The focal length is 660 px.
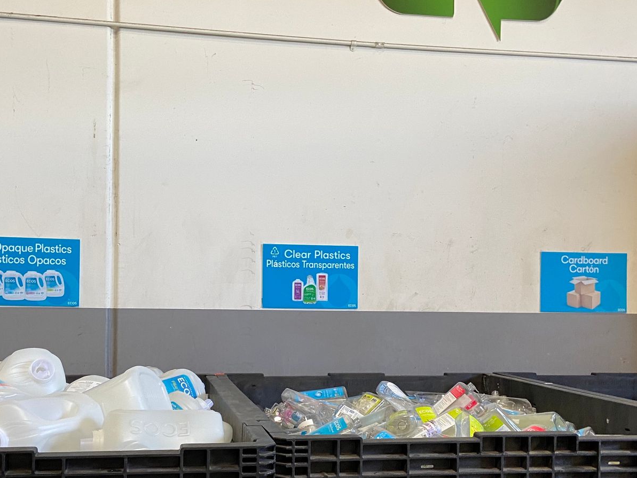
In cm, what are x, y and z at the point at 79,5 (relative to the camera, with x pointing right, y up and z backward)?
(-94, 91, -258)

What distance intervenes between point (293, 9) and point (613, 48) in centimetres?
144

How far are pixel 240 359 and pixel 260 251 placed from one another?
0.45 meters

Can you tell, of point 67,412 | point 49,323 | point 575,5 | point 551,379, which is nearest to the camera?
point 67,412

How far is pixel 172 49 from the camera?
2.64 m

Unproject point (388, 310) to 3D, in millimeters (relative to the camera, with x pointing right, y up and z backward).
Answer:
(292, -299, -2773)

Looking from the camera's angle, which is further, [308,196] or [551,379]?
[308,196]

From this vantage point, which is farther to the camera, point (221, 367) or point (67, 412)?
point (221, 367)

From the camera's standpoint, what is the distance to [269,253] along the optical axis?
8.80 ft

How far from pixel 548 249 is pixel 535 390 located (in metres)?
1.12

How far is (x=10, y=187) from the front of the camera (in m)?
2.50

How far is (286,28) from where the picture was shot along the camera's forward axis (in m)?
2.74

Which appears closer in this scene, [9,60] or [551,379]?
[551,379]

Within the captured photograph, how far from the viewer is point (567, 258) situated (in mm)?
2933

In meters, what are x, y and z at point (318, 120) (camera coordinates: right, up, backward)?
(0.00, 0.49, -2.75)

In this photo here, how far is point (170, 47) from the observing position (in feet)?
8.65

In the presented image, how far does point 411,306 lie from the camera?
9.18ft

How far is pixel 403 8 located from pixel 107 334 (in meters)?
1.81

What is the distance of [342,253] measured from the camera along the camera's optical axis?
2744mm

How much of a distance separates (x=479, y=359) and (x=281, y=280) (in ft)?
3.00

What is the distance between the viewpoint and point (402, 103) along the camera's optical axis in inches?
111

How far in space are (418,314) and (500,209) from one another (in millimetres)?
581

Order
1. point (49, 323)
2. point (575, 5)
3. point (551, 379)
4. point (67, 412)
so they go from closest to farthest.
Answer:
1. point (67, 412)
2. point (551, 379)
3. point (49, 323)
4. point (575, 5)
